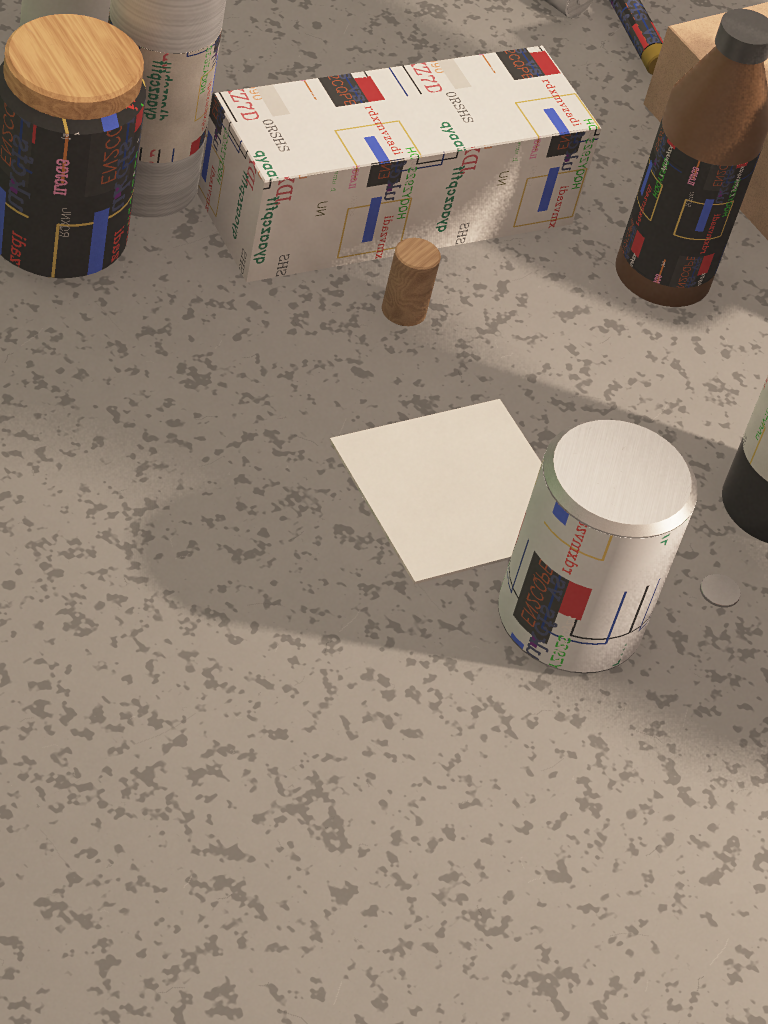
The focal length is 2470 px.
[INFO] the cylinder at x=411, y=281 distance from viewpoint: 4.3ft
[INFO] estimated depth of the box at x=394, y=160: 4.4ft
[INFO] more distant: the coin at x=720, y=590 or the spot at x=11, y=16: the spot at x=11, y=16
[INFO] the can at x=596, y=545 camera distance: 3.7ft
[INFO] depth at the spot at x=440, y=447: 4.2ft
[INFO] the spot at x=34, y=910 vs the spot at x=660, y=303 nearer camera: the spot at x=34, y=910
